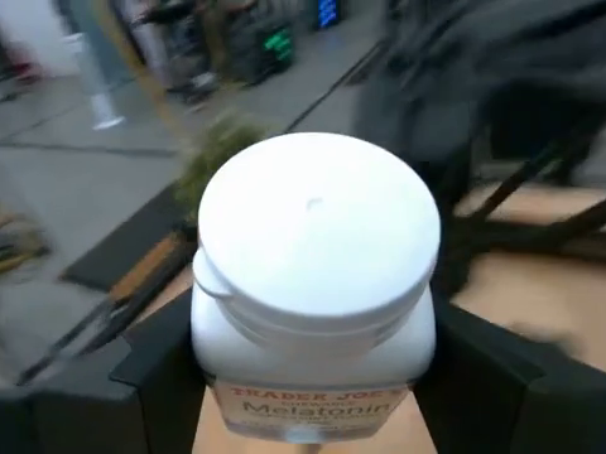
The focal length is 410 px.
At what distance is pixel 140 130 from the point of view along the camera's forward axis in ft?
12.70

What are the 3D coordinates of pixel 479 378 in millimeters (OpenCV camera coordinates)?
(30, 26, 72)

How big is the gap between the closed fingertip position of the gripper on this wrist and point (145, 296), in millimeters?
557

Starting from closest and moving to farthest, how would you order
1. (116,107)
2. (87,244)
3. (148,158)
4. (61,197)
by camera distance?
(87,244)
(61,197)
(148,158)
(116,107)

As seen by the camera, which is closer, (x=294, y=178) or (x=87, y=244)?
(x=294, y=178)

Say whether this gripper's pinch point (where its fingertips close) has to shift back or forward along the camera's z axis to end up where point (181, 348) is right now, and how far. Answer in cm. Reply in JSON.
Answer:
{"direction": "back", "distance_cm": 4.0}

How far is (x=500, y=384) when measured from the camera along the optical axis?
67mm

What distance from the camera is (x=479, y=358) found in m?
0.07

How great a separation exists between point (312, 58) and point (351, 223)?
5334 mm

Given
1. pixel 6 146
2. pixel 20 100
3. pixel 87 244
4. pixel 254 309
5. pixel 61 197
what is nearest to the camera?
pixel 254 309

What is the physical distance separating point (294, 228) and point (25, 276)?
259.2 cm

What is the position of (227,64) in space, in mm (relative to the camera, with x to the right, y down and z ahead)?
(-883, -1897, 4739)

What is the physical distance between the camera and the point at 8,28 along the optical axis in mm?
4568

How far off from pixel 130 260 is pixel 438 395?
7.454 feet

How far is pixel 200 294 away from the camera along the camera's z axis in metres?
0.08

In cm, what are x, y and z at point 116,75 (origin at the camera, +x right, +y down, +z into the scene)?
(-225.2, -184.1, 478.0)

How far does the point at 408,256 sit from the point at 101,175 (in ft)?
11.50

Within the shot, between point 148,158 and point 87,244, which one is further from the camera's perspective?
point 148,158

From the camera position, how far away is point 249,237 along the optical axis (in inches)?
2.53

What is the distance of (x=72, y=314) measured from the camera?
6.023 feet

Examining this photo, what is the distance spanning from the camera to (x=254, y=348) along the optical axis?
0.07 metres

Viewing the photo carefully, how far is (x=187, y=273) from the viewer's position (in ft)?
2.17

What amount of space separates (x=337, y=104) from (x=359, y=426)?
12.315 feet

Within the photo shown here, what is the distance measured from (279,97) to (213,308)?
4.17 meters

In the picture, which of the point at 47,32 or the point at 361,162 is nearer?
the point at 361,162

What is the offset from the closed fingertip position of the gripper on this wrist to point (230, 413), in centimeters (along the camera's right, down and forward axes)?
(-1.8, 2.3, -1.7)

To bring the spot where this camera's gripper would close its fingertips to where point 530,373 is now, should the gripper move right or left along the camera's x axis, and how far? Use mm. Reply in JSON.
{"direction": "right", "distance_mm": 32}
